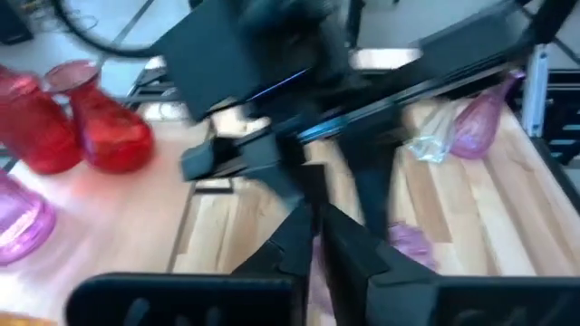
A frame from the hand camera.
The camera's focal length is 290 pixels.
(1) Viewing this photo on a small screen that starts at the top and scrolls down, which of the red vase at 115,135 or the ribbed pink vase at 27,213 comes into view first?
Solution: the red vase
(2) Suppose the image is mirrored across its horizontal midline. Is the red vase at 115,135 then right or left of centre?
Solution: left
(3) A cursor meant for the red vase at 115,135 was placed on the ribbed pink vase at 27,213 by mistake. Which direction, as seen in this photo, corrects it: left or right?
Solution: right
